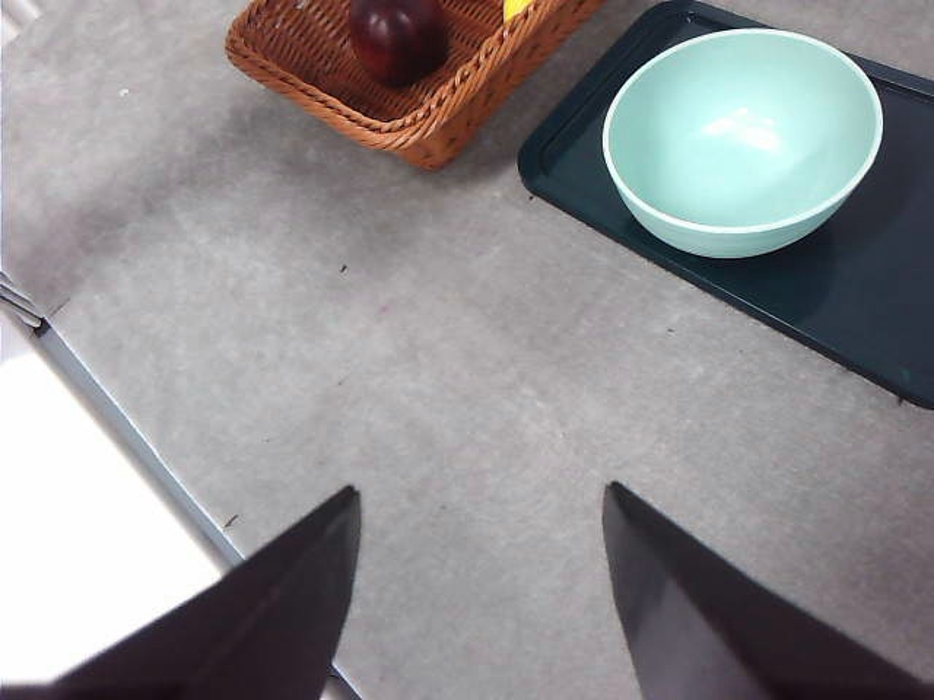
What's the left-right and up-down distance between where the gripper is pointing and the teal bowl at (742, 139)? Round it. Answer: 6in to the right and 2in up in the tool frame.
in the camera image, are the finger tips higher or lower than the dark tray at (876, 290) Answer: The finger tips are lower in the camera image.
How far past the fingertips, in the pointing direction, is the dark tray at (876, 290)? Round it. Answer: It's 8in.
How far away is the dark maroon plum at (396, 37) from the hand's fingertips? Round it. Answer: I'd put it at 14in.
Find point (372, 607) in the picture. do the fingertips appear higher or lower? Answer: In the picture, the fingertips appear higher than point (372, 607).
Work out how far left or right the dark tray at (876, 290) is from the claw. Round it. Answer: Approximately 7in to the right.
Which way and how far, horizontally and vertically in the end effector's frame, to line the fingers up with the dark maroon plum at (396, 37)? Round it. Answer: In the gripper frame, pointing the fingers straight at the dark maroon plum at (396, 37) calls for a shift of 2in to the left and 4in up.
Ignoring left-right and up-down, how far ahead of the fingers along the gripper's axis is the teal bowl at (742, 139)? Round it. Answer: The teal bowl at (742, 139) is 11in ahead.
